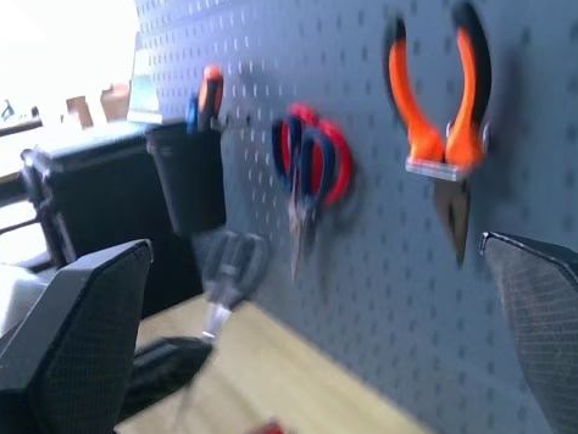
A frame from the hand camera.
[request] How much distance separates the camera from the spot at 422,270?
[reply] Roughly 359 mm from the viewpoint.
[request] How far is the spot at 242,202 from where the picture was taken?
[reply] Estimated at 591 mm.
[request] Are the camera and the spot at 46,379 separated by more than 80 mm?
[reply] no
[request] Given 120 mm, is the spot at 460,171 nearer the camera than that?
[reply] no
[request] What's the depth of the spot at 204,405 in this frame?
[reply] 505 mm from the camera.
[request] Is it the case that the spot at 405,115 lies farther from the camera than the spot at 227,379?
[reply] no
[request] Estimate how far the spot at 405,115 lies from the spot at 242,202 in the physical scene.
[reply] Roughly 341 mm in a straight line.
